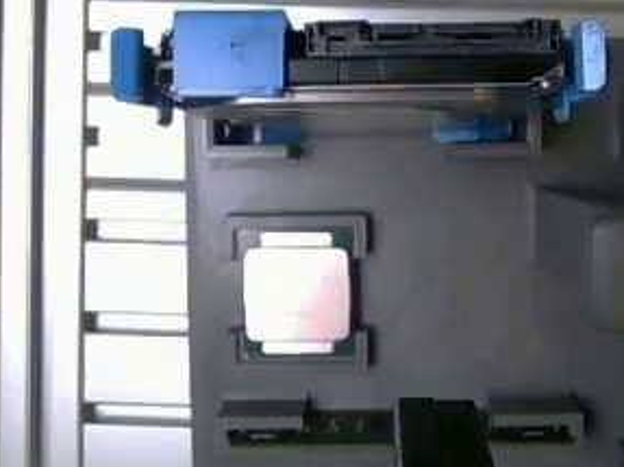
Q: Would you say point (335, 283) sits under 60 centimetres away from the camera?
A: yes
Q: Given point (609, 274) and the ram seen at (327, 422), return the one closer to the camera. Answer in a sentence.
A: Point (609, 274) is nearer the lens.
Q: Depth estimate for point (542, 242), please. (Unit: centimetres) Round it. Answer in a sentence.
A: Its depth is about 33 centimetres.
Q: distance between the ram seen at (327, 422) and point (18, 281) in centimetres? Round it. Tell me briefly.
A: Looks like 14 centimetres.
